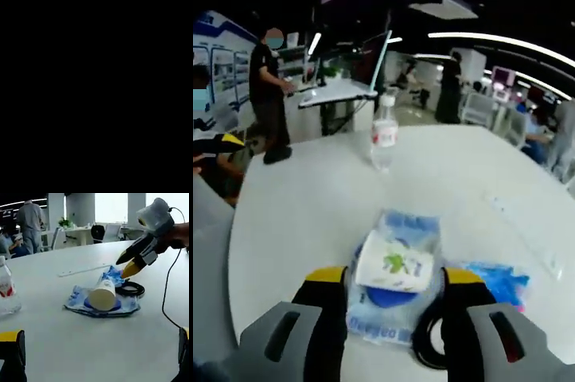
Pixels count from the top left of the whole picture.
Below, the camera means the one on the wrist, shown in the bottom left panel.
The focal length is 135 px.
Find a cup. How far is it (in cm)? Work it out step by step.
Position in the image: (103, 294)
Opposite edges: (88, 294), (115, 294)
Size in the image = 115 - 88 = 27 px
Physical size ~ 7.0 cm
Depth = focal length * physical size / size in the image = 135 * 7.0 / 27 = 35.0 cm
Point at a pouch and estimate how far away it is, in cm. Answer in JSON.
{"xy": [85, 303], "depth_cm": 39.3}
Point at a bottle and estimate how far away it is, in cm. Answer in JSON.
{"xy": [8, 287], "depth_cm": 31.9}
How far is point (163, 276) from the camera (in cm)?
58.2
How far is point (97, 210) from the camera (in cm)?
449.1
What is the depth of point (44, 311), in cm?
37.2
